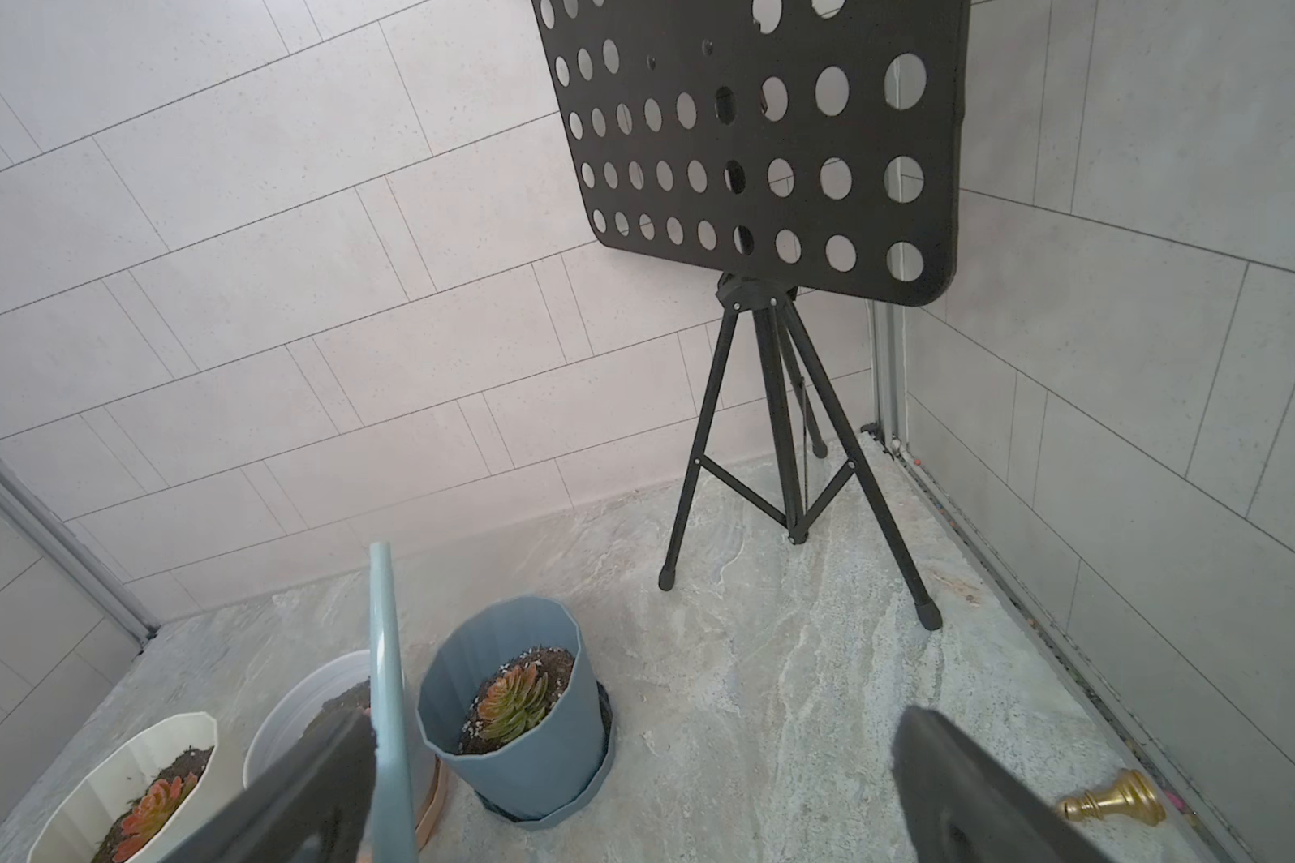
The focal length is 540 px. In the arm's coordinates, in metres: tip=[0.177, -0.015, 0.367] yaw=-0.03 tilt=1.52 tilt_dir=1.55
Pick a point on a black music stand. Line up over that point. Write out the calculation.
Black music stand: at (754, 43)
Going straight down, the gripper lands: below the image
Error right in the image: about 0.102 m
Error up in the image: about 0.337 m
Image right, in the arm's axes = (cos(yaw), sin(yaw)) = (cos(-0.03), sin(-0.03)) = (1.000, -0.030)
Image up, in the arm's axes = (-sin(yaw), cos(yaw)) = (0.030, 1.000)
Move = error right * image right + error up * image up = 0.102 * (1.000, -0.030) + 0.337 * (0.030, 1.000) = (0.112, 0.334) m
Target = tip + move = (0.177, -0.015) + (0.112, 0.334) = (0.289, 0.319) m
Length of the move = sqrt(0.112^2 + 0.334^2) = 0.352 m
Lined up already (within 0.02 m)? 0.352 >= 0.02, so no
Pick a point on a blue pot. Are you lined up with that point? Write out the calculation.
Blue pot: at (532, 776)
Going straight down, the gripper lands: below the image
Error right in the image: about -0.166 m
Error up in the image: about 0.176 m
Image right, in the arm's axes = (cos(yaw), sin(yaw)) = (cos(-0.03), sin(-0.03)) = (1.000, -0.030)
Image up, in the arm's axes = (-sin(yaw), cos(yaw)) = (0.030, 1.000)
Move = error right * image right + error up * image up = -0.166 * (1.000, -0.030) + 0.176 * (0.030, 1.000) = (-0.161, 0.181) m
Target = tip + move = (0.177, -0.015) + (-0.161, 0.181) = (0.016, 0.166) m
Length of the move = sqrt((-0.161)^2 + 0.181^2) = 0.242 m
Lined up (within 0.02 m)? 0.242 >= 0.02, so no
